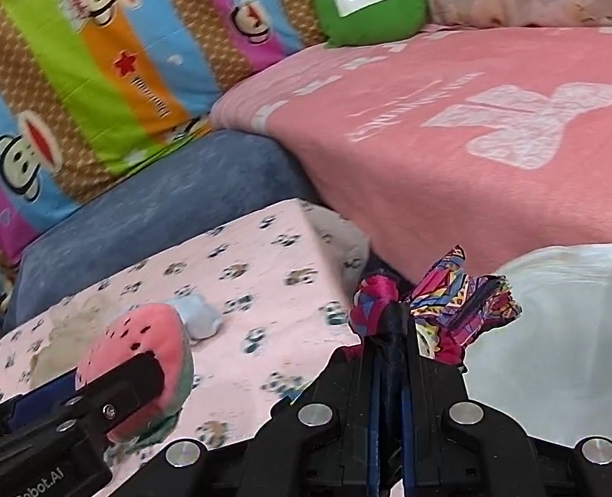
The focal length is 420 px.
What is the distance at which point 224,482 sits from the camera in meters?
0.073

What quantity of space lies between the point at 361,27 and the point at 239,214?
0.731 meters

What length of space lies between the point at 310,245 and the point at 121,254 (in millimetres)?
469

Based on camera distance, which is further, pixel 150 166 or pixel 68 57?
pixel 150 166

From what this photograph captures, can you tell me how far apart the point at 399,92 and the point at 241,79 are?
25.07 inches

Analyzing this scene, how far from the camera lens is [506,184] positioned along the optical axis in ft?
1.308

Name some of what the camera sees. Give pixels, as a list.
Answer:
- multicoloured fabric scrap [444, 297]

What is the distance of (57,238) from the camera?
94.6 cm

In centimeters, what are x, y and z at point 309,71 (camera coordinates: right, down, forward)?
(-0.3, -47.8, 109.1)

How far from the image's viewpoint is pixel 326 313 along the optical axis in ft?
1.331

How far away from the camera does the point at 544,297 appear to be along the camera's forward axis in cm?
33.5

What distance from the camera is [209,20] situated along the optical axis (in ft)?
3.494

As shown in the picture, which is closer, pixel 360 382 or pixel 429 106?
pixel 360 382

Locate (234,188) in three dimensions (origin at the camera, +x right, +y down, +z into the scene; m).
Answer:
(-0.152, -0.123, 0.886)

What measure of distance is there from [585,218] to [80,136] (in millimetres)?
1130

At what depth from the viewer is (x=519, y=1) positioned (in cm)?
86.9

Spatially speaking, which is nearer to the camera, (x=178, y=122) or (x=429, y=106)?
(x=429, y=106)

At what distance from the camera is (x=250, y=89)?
1.140m
